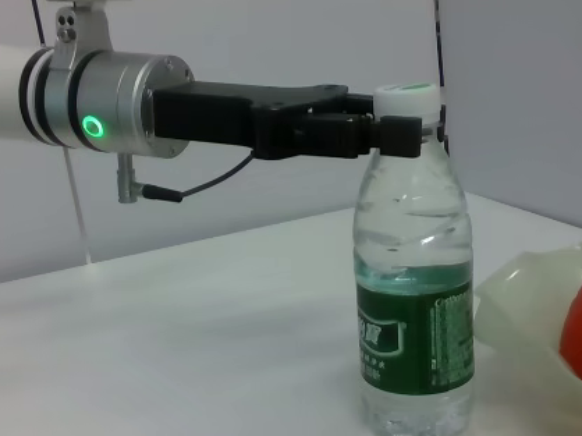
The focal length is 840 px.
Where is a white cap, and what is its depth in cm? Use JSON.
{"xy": [419, 99], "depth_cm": 39.3}
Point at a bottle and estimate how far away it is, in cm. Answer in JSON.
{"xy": [412, 245], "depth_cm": 40.6}
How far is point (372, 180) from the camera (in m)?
0.411
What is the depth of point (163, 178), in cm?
85.9
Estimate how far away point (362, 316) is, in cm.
42.6
